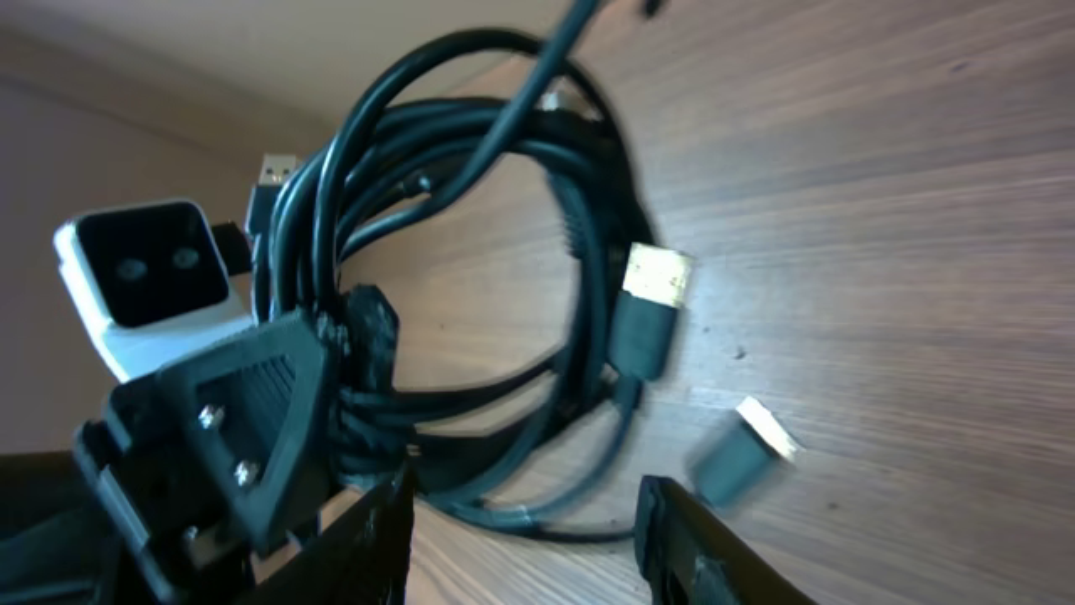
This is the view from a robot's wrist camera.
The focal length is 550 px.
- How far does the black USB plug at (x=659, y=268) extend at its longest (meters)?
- Roughly 0.034 meters.
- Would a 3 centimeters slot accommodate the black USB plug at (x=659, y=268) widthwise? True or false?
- True.
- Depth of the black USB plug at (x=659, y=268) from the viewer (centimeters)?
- Roughly 13.7 centimeters.
